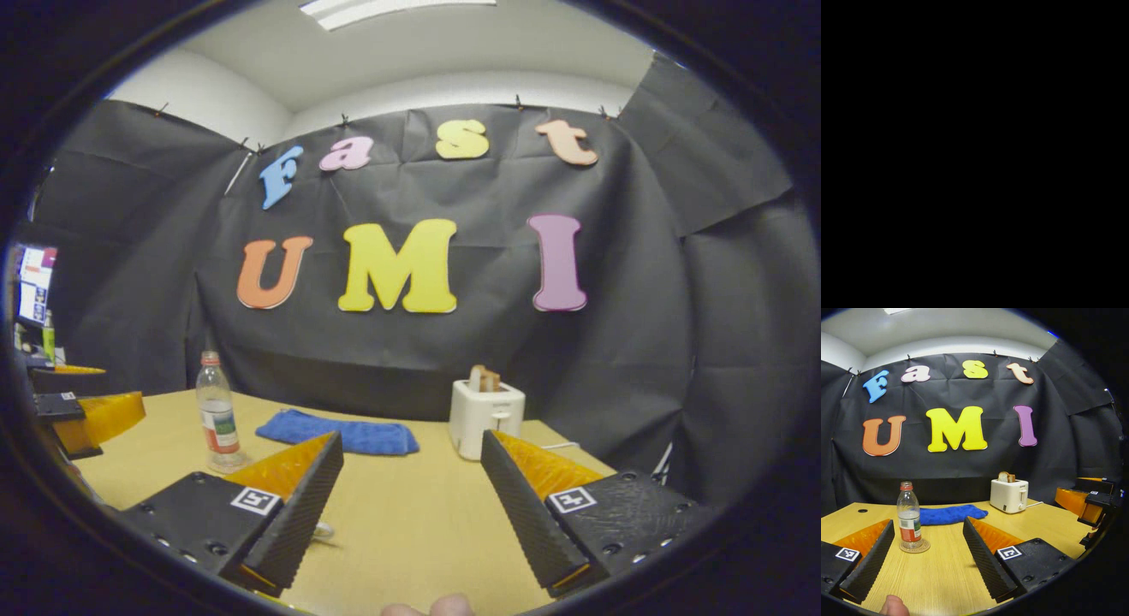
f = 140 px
What's the 3D distance the round coaster at pixel x=915, y=546 to the white toaster at pixel x=1009, y=495? A rough figure will do. Spell it out.
Four hundred nineteen millimetres
delta depth the spot at pixel x=980, y=504 vs the white toaster at pixel x=1009, y=495? A rough figure will do. Spell it out.
One hundred fifty-eight millimetres
please estimate depth for the spot at pixel x=873, y=391
A rough figure will do. Spell it out.
Six hundred sixty-eight millimetres
For the spot at pixel x=1004, y=408 and the folded blue towel at pixel x=950, y=514, whose distance to the camera is larger?
The spot at pixel x=1004, y=408
Which is nearest the camera out of the round coaster at pixel x=915, y=546 and the spot at pixel x=891, y=491?
The round coaster at pixel x=915, y=546
From the camera, how far is the spot at pixel x=985, y=479? A rough figure will do. Spell it out.
Seven hundred sixty-eight millimetres
What's the depth of the spot at pixel x=866, y=478 in this frame? A rough figure will do. Spell it out.
Five hundred ninety-four millimetres
Give the 3D distance separating the folded blue towel at pixel x=950, y=514 and the spot at pixel x=978, y=498. A rough figure will do. Spell it out.
Two hundred eighty-one millimetres
